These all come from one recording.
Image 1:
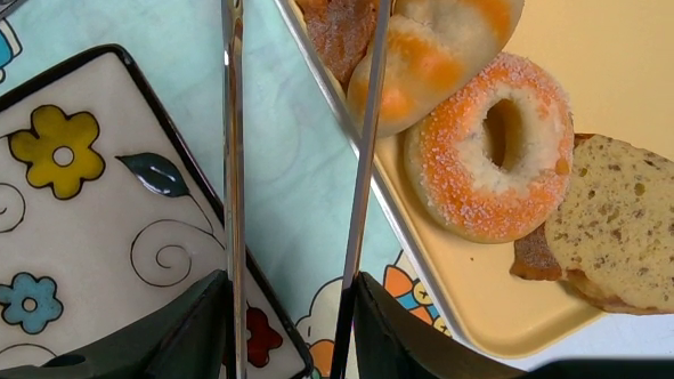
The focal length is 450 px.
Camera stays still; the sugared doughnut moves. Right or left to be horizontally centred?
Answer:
left
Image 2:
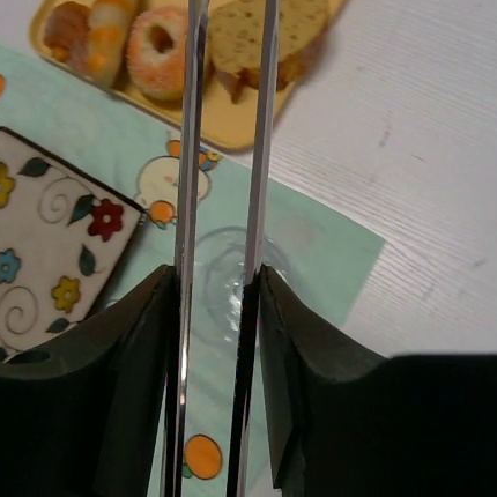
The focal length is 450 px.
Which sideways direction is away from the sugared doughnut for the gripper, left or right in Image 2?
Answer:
right
